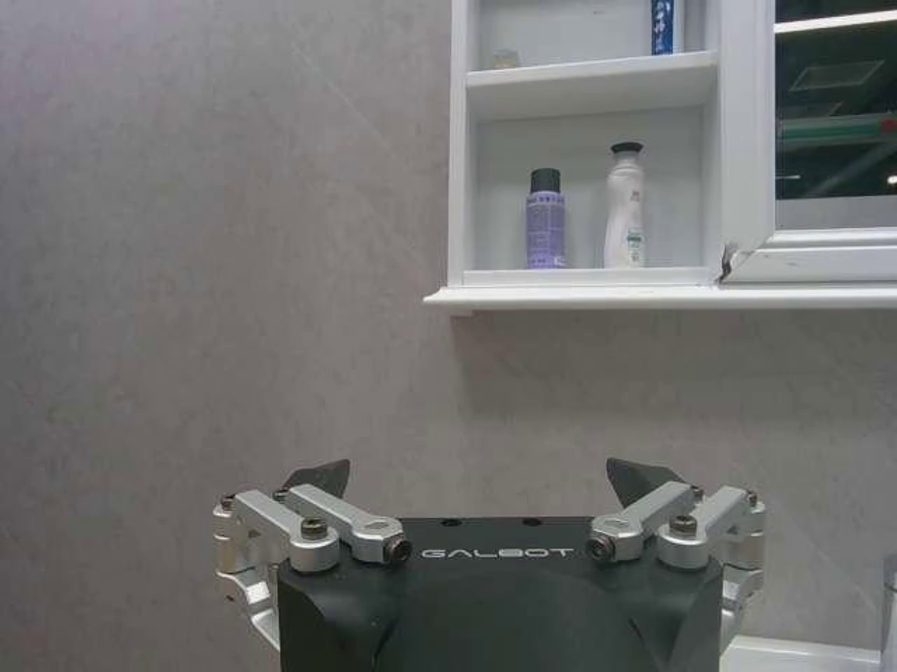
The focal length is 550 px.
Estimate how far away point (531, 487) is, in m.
0.67
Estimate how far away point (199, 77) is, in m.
0.79
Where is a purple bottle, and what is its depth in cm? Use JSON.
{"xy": [543, 219], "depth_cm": 61.1}
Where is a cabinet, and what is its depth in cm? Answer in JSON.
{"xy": [660, 297], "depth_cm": 52.9}
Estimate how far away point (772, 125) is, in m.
0.52
